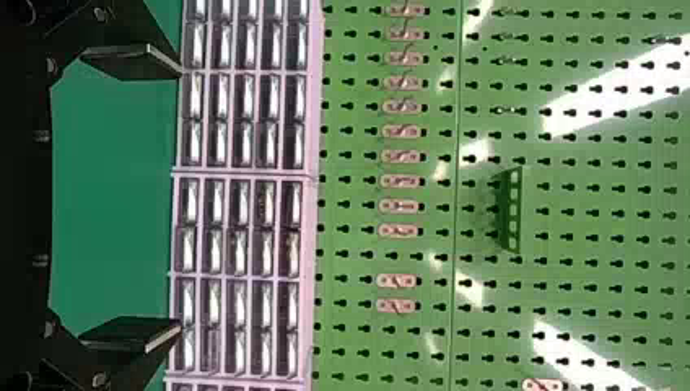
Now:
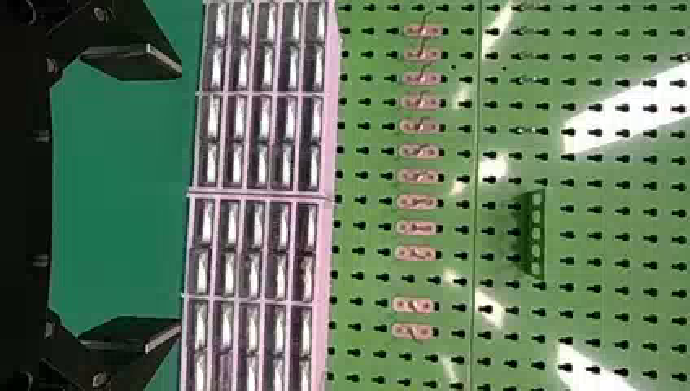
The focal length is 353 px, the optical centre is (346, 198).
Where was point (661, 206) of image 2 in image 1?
[628, 183]
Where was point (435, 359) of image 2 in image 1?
[417, 331]
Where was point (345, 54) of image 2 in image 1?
[328, 33]
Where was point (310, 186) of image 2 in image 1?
[294, 164]
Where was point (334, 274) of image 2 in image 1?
[319, 252]
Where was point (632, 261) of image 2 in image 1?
[600, 235]
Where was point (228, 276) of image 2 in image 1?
[215, 253]
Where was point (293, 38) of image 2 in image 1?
[276, 15]
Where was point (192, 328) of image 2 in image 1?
[180, 305]
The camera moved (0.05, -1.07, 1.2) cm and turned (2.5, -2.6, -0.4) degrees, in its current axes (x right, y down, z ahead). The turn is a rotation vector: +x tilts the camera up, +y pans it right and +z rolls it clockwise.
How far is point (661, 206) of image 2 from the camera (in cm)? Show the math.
In image 1: (628, 183)
Lens distortion: small
With the camera's turn undone = (628, 183) rotated by (-2.5, 2.6, 0.4) degrees = (655, 200)
Disparity in x = 655 - 661 = -6 px, too small to triangulate
Estimated depth: about 64.8 cm
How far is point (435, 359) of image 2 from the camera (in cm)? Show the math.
In image 1: (417, 331)
Lens distortion: small
With the camera's turn undone = (417, 331) rotated by (-2.5, 2.6, 0.4) degrees = (434, 351)
Disparity in y = 351 - 359 = -8 px, too small to triangulate
Estimated depth: about 68.0 cm
